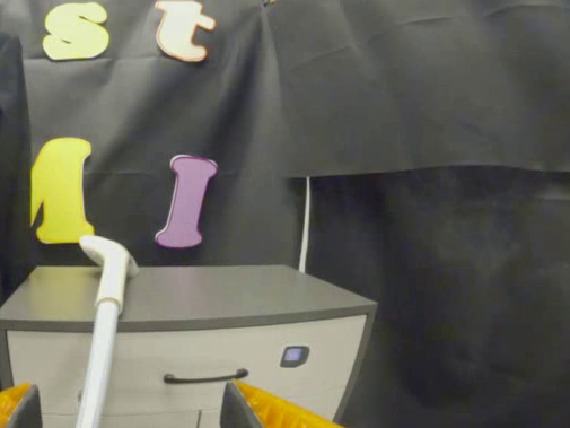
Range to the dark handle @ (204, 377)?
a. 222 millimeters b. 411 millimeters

b.

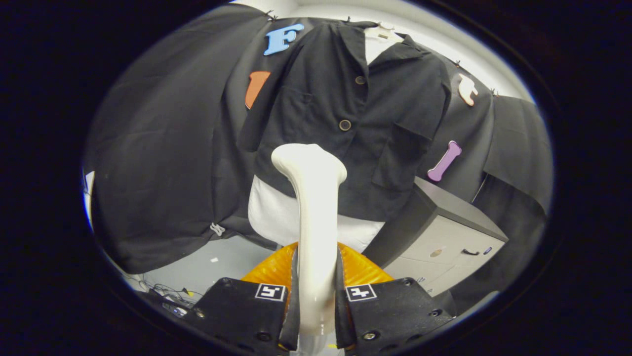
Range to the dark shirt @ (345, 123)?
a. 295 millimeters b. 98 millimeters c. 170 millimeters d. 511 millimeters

a.

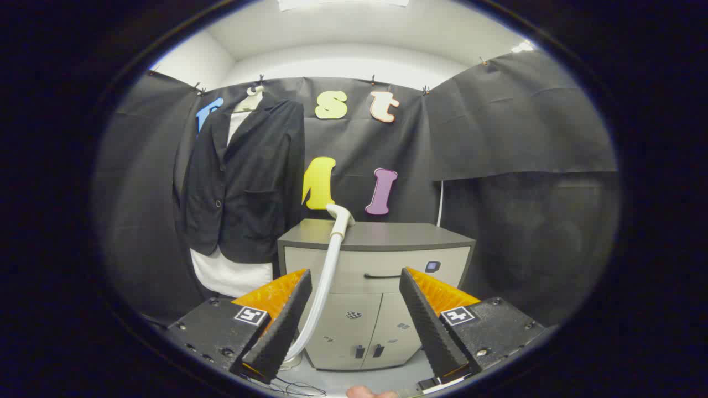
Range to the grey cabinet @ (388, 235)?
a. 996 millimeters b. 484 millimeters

b.

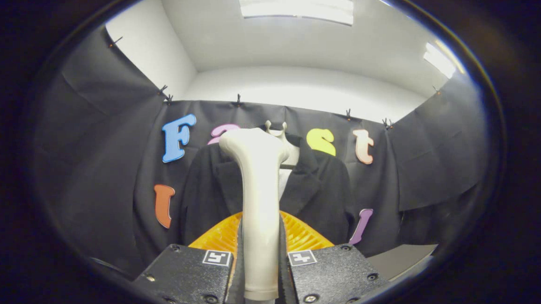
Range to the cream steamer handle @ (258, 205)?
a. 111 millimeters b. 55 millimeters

a.

